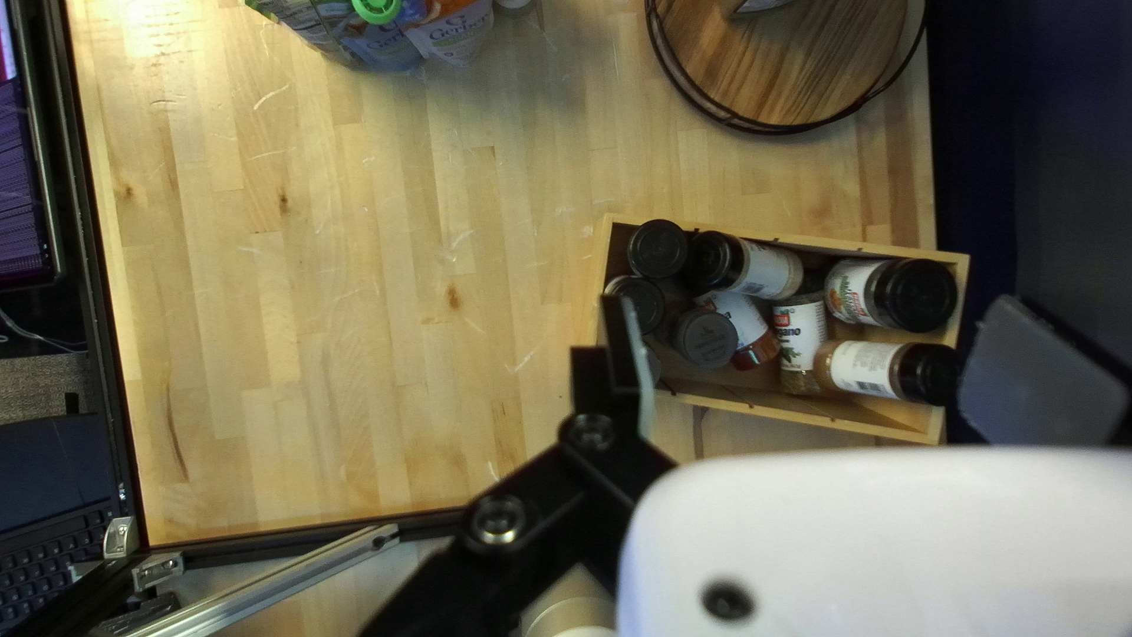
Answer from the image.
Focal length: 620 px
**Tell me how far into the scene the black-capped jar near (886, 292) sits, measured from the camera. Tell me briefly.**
45.5 centimetres.

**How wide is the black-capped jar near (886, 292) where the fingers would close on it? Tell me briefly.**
5.2 centimetres, roughly.

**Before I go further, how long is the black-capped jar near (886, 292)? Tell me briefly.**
About 10.0 centimetres.

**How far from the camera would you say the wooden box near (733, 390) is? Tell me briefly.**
The depth is 55.5 centimetres.

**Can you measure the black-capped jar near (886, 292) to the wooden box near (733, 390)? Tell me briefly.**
The distance is about 15.6 centimetres.

